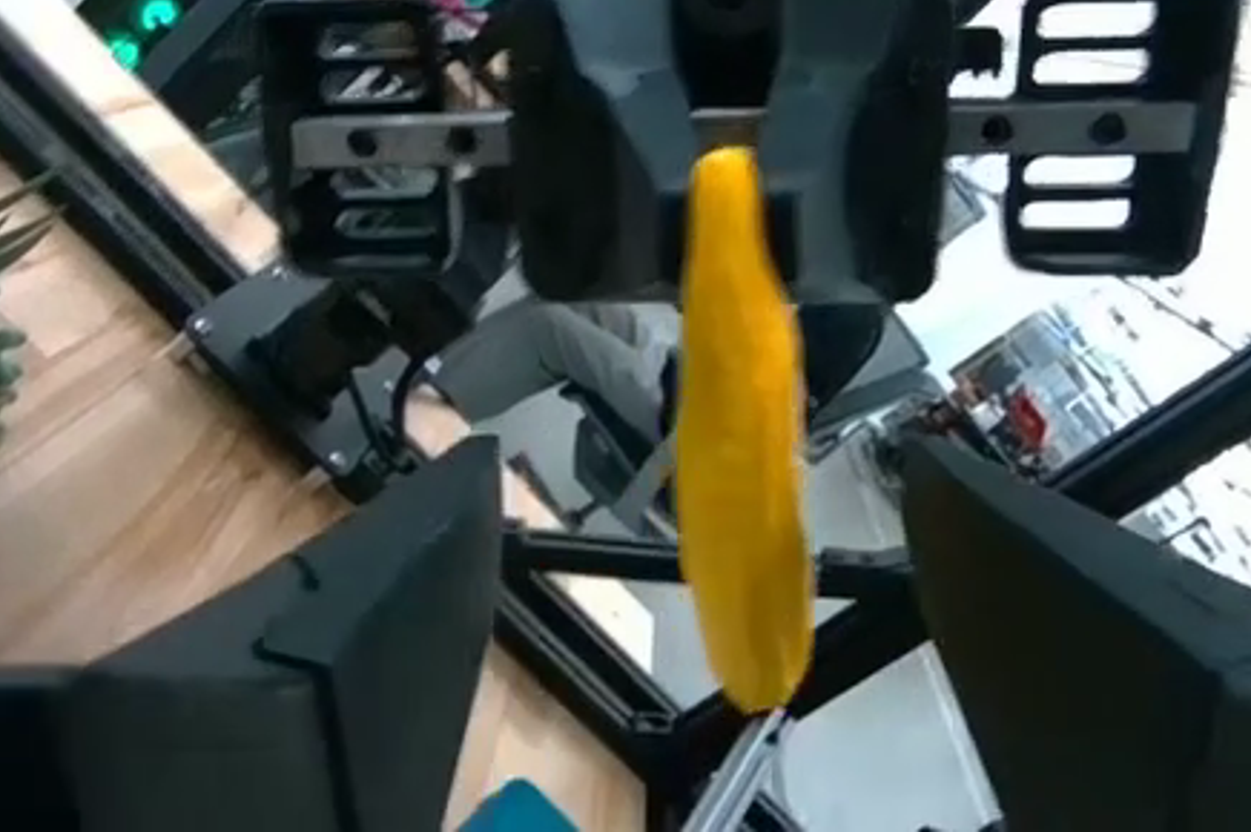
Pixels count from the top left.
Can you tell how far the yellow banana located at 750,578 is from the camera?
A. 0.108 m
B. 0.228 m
A. 0.108 m
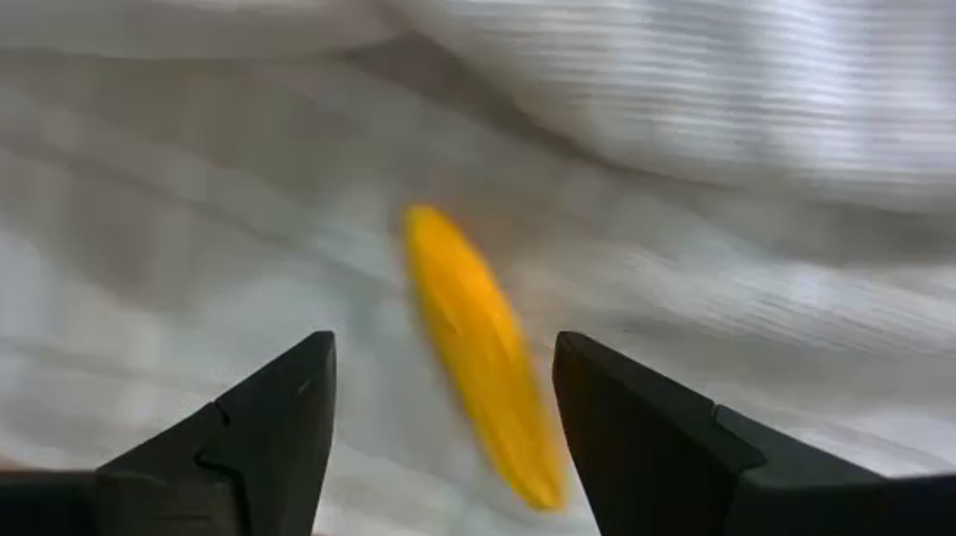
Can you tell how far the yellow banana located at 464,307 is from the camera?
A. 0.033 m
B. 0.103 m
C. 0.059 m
B. 0.103 m
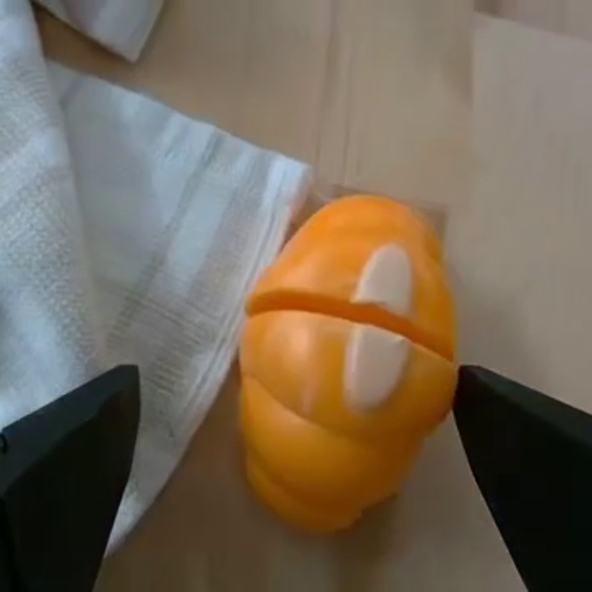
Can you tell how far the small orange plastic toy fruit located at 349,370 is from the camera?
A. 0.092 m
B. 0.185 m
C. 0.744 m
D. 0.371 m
A. 0.092 m
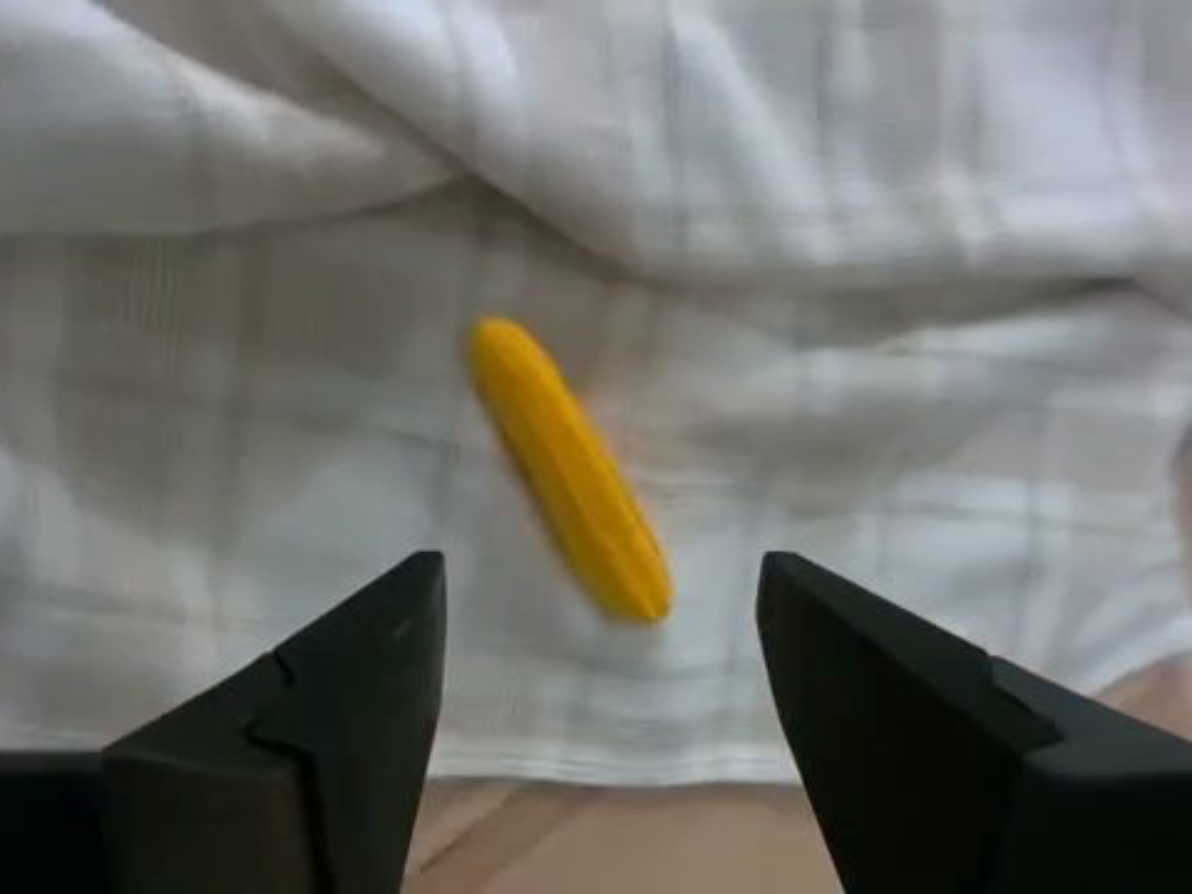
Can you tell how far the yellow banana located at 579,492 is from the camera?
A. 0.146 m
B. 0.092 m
A. 0.146 m
